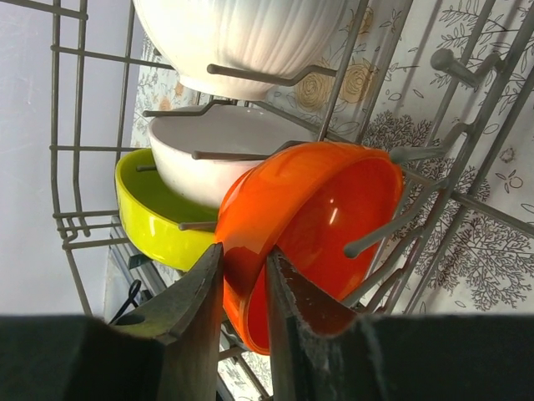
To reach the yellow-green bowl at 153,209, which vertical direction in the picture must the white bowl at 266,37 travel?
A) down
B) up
A) down
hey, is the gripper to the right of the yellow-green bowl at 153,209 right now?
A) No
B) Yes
B) Yes
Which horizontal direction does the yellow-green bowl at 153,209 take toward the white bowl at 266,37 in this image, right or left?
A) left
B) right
B) right
